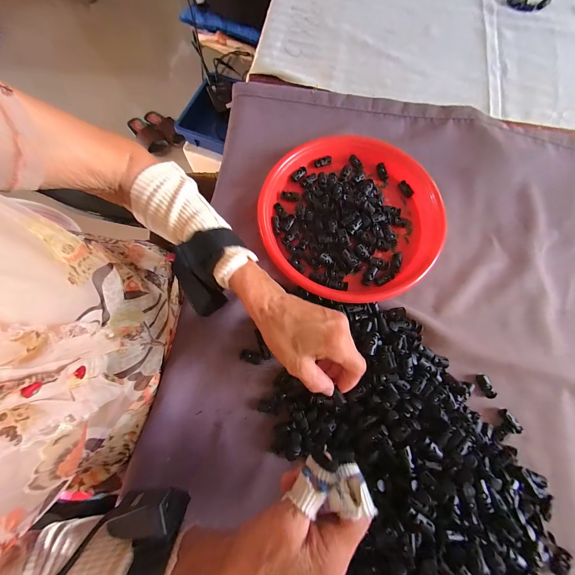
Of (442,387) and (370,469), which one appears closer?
(370,469)

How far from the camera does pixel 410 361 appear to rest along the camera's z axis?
0.958ft

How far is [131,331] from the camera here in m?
0.284

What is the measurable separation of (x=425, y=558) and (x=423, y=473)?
66mm

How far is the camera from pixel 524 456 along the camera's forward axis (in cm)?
30.0

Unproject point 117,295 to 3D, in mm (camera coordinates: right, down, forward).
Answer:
(-167, 8, 250)

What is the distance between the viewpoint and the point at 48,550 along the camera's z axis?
0.233 meters

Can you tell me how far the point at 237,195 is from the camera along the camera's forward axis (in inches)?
15.52

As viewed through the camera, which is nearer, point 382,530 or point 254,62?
point 382,530

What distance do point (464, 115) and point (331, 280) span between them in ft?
1.169

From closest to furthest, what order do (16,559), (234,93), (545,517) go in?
(16,559) → (545,517) → (234,93)

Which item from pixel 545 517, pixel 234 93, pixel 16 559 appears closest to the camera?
pixel 16 559

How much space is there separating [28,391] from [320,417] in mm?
260

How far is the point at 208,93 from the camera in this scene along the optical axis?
785 millimetres

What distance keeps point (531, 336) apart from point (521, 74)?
49.0 cm

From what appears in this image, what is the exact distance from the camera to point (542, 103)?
0.453m

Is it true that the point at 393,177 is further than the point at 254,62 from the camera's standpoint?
No

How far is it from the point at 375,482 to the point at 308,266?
25.6cm

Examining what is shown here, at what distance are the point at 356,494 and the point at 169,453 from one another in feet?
0.733

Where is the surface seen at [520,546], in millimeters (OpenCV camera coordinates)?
(230, 256, 252)

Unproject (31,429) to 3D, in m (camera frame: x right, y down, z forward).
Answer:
(-0.178, 0.098, 0.177)

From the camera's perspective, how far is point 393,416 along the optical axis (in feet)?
0.911

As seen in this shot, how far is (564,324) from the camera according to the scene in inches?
13.41
